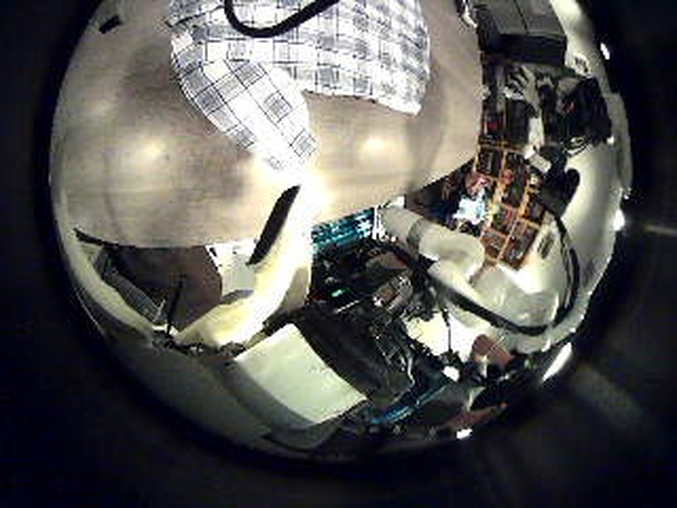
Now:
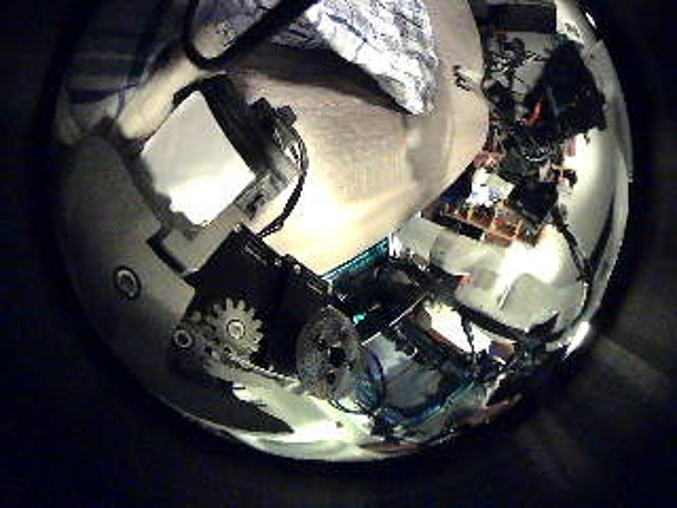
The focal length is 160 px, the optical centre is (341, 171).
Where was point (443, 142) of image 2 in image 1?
[429, 144]
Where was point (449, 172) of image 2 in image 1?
[435, 169]
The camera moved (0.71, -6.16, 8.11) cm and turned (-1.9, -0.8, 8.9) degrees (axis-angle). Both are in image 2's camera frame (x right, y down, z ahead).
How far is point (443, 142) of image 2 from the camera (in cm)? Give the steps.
Same point in image 1: (429, 144)
Lens distortion: too large to triangulate
Depth by eye ≈ 31.5 cm
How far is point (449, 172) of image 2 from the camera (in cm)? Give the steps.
Same point in image 1: (435, 169)
Lens distortion: too large to triangulate
Depth by eye ≈ 36.3 cm
